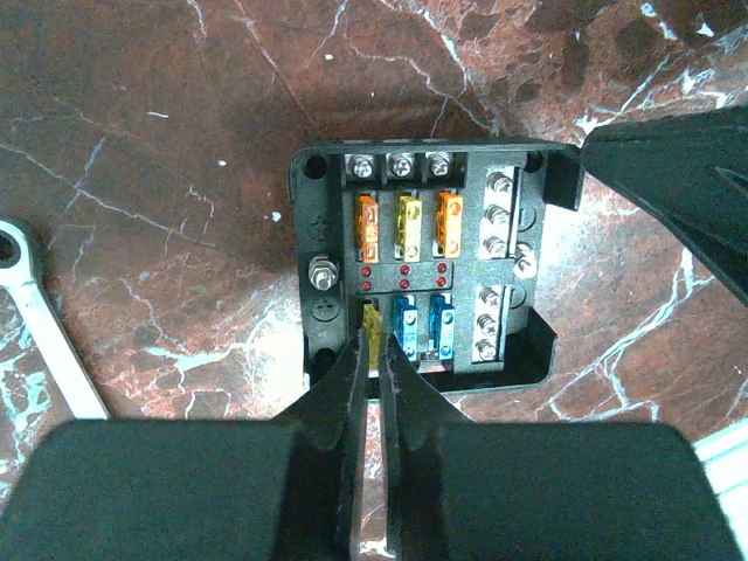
Where is the yellow fuse at (409,216) left-right relative to the gripper fingers, and how far (centimeters)? Answer in JSON. Positive means right.
Answer: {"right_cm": 1.6}
For the wrench at (19,242), what's the left/right correction for the gripper (centimeters)? Answer in JSON. Count right as positive.
Answer: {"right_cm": -10.7}
How far is the wrench at (19,242) in front of your fingers, counting only the gripper's forward direction (centimeters)? Answer in JSON.
Answer: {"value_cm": 2.0}
how far ahead along the gripper direction is the yellow fuse at (409,216)
I need it in centimeters. Answer in JSON.
Answer: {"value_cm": 1.9}
